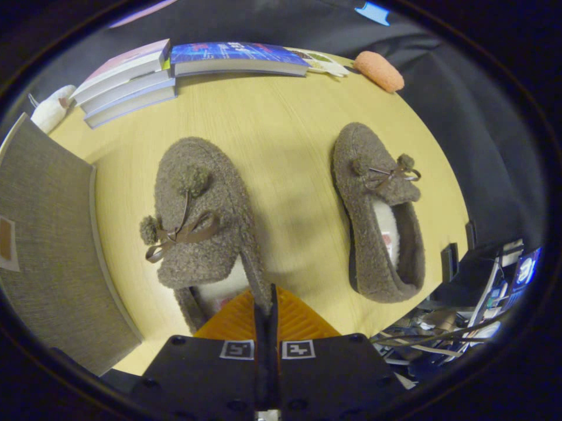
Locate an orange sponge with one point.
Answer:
(380,71)

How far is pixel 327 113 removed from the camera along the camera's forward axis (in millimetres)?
284

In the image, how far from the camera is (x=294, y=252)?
0.198 metres

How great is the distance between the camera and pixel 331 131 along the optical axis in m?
0.269

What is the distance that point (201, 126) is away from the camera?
0.218 meters

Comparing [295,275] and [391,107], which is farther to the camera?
[391,107]

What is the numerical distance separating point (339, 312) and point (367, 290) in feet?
0.194

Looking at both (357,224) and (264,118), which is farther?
(264,118)

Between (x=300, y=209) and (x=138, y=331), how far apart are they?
0.252 meters

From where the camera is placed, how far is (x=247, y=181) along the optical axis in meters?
0.209

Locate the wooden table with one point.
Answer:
(276,116)

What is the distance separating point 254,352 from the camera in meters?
0.058

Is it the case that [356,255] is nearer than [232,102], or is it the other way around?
[356,255]

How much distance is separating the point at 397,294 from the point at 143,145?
34.3cm

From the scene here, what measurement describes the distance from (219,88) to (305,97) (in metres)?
0.151

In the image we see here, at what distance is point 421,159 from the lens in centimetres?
32.6

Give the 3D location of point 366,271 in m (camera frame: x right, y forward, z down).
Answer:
(0.082, 0.161, 0.065)

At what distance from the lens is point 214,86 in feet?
0.820

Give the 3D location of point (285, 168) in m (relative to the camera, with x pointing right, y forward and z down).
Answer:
(0.006, 0.226, -0.059)

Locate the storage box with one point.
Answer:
(47, 245)
